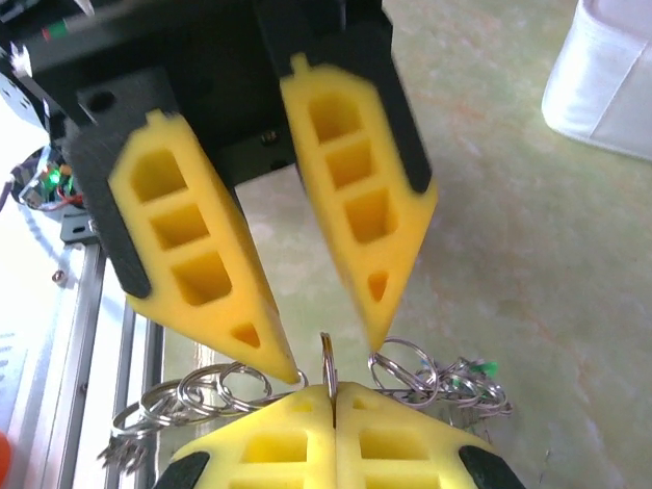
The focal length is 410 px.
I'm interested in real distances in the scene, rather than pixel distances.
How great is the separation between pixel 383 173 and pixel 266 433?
0.187 ft

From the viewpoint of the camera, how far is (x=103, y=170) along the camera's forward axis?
8.7cm

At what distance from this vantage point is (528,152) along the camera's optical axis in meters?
0.347

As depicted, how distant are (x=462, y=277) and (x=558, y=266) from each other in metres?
0.069

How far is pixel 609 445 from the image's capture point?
0.744ft

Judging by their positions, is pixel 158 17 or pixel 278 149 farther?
pixel 278 149

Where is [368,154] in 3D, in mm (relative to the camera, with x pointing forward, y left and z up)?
(93, -10, 21)

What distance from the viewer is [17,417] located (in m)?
0.267

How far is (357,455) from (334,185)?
5.2cm

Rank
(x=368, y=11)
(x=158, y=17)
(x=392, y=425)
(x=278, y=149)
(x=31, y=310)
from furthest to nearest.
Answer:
(x=31, y=310) → (x=278, y=149) → (x=368, y=11) → (x=158, y=17) → (x=392, y=425)

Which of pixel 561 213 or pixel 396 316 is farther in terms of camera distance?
pixel 561 213

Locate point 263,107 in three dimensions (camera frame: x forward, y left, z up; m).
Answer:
(0.123, 0.019, 0.042)

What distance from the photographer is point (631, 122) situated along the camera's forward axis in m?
0.311

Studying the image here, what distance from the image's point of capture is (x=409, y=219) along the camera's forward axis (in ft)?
0.292

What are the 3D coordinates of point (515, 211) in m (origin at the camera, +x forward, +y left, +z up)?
(0.317, -0.149, 0.026)

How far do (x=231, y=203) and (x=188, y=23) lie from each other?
0.148 ft

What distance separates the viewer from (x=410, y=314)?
280 millimetres

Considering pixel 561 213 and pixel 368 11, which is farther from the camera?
pixel 561 213

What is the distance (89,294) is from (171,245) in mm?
271

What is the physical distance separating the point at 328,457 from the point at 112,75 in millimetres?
95

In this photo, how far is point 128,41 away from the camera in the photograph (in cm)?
9.1

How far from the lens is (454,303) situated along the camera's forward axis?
0.281 m

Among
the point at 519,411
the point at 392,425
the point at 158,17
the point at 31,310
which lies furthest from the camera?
the point at 31,310
